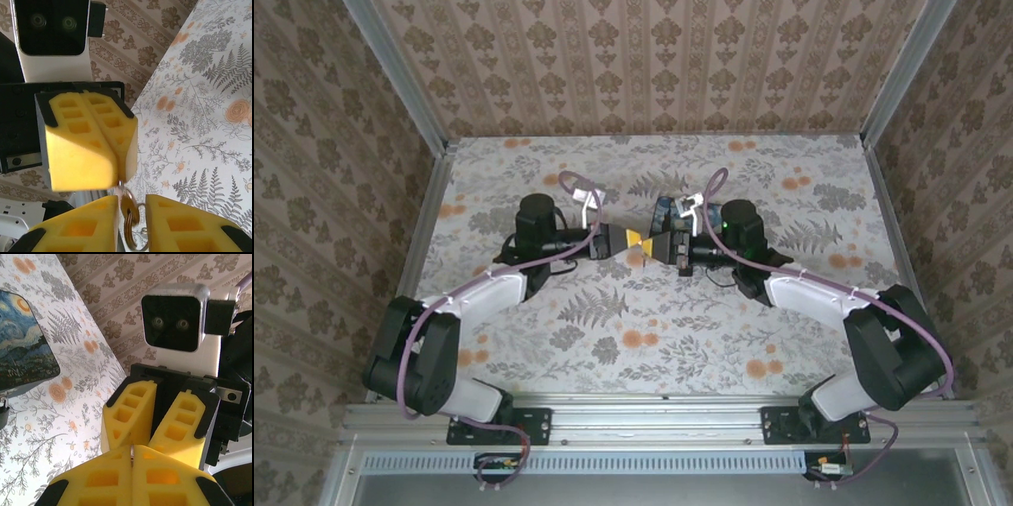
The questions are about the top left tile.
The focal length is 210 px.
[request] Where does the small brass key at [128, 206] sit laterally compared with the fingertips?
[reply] left: 0.002 m
